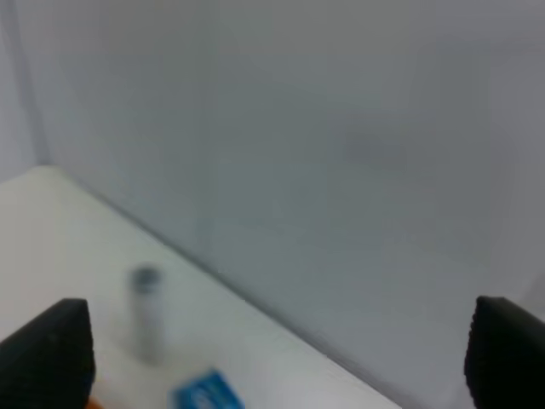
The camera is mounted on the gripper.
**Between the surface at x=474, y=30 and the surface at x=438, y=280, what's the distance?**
23.2 cm.

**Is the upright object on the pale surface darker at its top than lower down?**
Yes, its top is darker than the rest of it.

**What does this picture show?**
A blurry view of a pale surface against a plain grey wall or panel, with a grey upright object, a blue item and a bit of orange near the bottom, and dark gripper fingers at the lower corners.

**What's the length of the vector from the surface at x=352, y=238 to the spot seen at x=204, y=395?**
22.9 cm.

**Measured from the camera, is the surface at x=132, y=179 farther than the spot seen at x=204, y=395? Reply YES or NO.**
YES.

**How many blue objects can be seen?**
There is one blue object.

